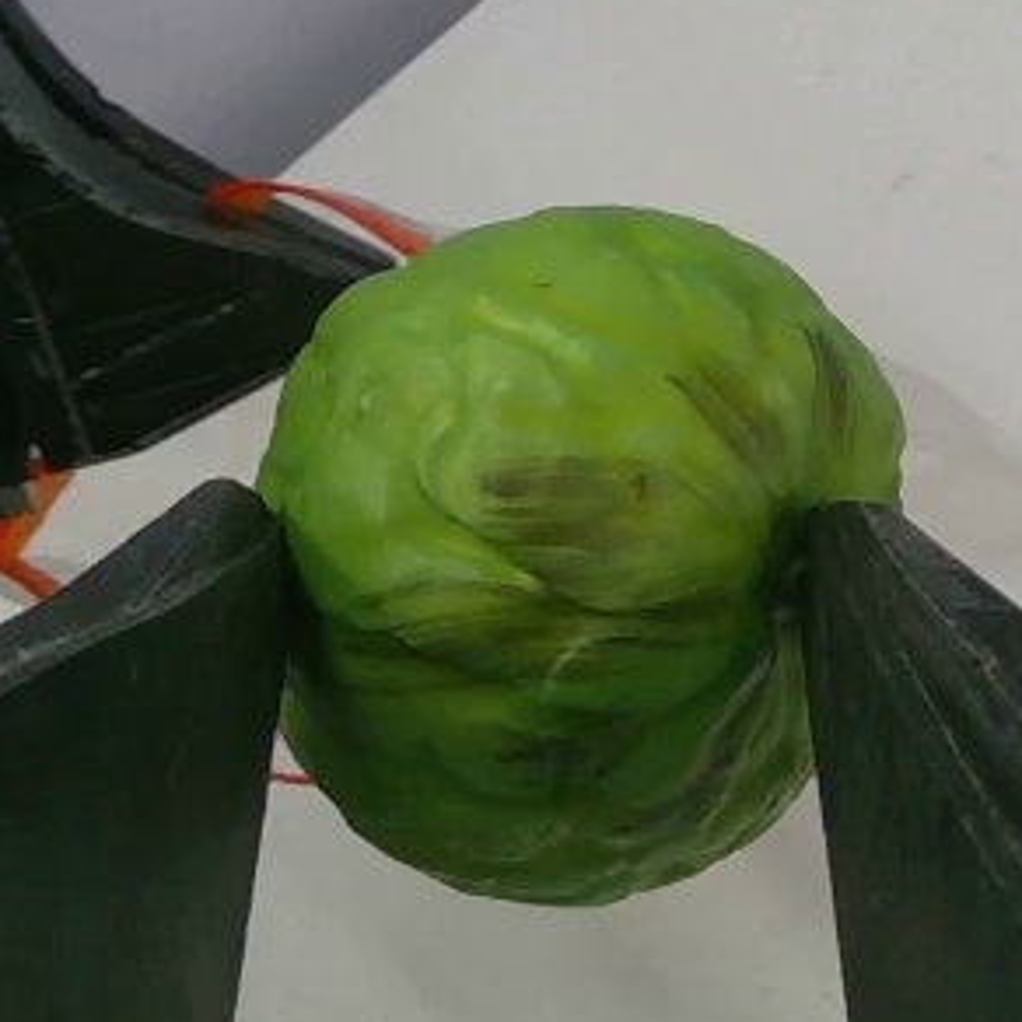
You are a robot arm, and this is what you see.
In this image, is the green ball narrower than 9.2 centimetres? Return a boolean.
true
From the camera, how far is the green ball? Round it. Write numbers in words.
thirteen centimetres
